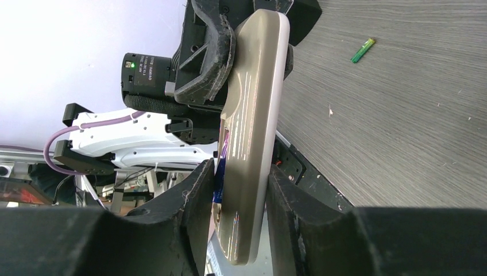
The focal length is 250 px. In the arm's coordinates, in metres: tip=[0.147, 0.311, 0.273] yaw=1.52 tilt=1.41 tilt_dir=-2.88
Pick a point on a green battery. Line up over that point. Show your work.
Green battery: at (371, 41)
Where the gripper would land: (455, 194)
Gap right in the picture ≈ -0.047 m
Gap up in the picture ≈ 0.231 m
Picture right, in the arm's axes = (cos(yaw), sin(yaw)) = (cos(1.52), sin(1.52)) = (0.051, 0.999)
Picture up, in the arm's axes = (-sin(yaw), cos(yaw)) = (-0.999, 0.051)
Move = gap right × picture right + gap up × picture up = -0.047 × (0.051, 0.999) + 0.231 × (-0.999, 0.051) = (-0.233, -0.035) m
Goal = tip + move = (0.147, 0.311) + (-0.233, -0.035) = (-0.086, 0.276) m
Length of the move = √((-0.233)² + (-0.035)²) = 0.236 m
Lined up before moving (within 0.02 m)? 0.236 ≥ 0.02, so no
